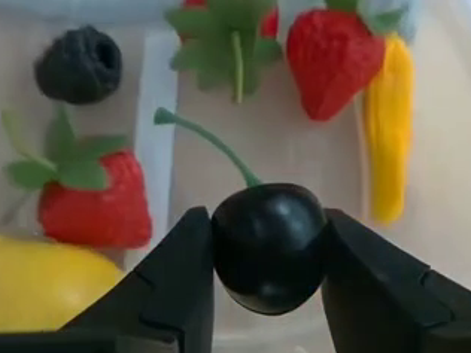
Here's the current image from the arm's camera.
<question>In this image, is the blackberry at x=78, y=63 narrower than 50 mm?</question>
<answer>yes</answer>
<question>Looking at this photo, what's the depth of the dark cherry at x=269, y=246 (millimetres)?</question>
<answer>Measured from the camera, the dark cherry at x=269, y=246 is 91 mm away.</answer>
